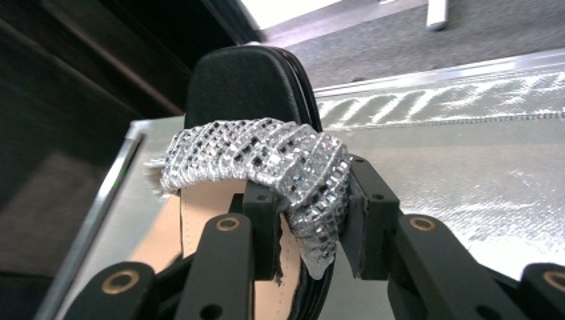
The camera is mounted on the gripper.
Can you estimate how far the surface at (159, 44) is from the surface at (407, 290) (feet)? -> 5.1
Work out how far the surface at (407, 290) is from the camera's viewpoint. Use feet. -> 0.2
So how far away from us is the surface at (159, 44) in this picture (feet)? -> 4.5
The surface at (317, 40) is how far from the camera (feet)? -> 5.4
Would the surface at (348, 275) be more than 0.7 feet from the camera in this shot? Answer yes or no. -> No.
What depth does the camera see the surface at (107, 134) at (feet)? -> 3.9
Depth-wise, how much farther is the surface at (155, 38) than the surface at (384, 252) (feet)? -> 4.1
